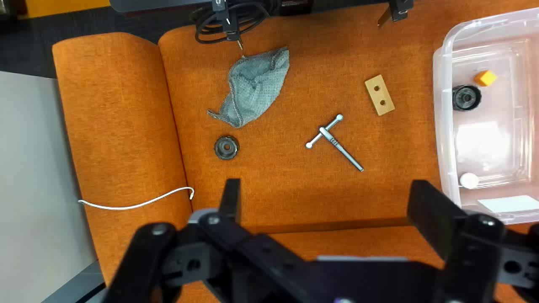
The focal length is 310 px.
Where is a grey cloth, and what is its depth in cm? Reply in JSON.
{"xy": [257, 74], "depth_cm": 74.6}
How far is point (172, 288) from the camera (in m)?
0.110
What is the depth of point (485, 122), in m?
0.695
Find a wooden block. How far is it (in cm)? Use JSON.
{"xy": [377, 89], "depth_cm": 73.0}
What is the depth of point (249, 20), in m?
0.637
